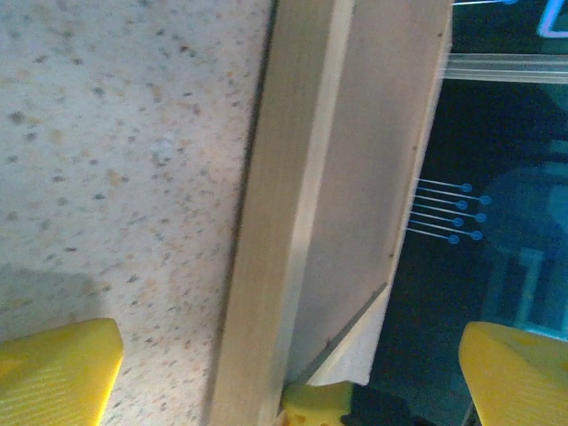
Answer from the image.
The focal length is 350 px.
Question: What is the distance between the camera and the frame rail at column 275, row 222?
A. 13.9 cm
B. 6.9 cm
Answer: A

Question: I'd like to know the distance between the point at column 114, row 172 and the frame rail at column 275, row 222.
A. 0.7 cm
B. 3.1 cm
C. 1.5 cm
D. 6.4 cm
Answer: D

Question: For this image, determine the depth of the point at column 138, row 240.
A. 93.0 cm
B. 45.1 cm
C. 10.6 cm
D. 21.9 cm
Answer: C

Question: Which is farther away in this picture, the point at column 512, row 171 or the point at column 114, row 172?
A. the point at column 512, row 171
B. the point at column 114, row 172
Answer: A

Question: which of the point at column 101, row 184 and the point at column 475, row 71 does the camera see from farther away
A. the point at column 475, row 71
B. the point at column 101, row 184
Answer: A

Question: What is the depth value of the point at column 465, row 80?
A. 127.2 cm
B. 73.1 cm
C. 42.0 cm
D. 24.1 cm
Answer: B

